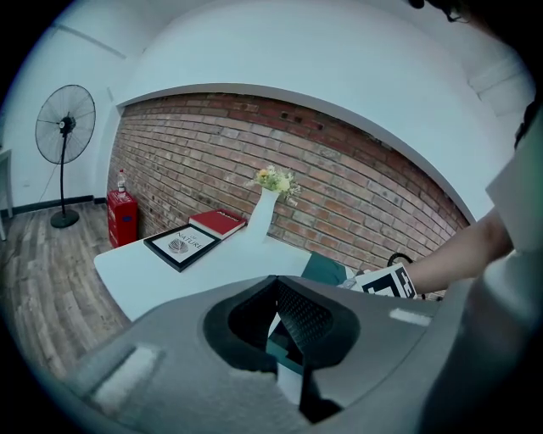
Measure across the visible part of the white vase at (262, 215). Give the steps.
Physical size ≈ 8.7 cm
Endpoints: (251, 212), (271, 219)
Size in the image = √((271 - 251)² + (219 - 212)²) = 21 px
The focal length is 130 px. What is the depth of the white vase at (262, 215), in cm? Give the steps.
Distance = focal length × physical size / size in the image = 130 × 8.7 / 21 = 53.9 cm
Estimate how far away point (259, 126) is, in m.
0.60
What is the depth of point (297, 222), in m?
0.65
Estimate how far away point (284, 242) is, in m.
0.67
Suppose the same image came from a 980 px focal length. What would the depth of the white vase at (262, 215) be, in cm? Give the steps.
Distance = focal length × physical size / size in the image = 980 × 8.7 / 21 = 406.0 cm
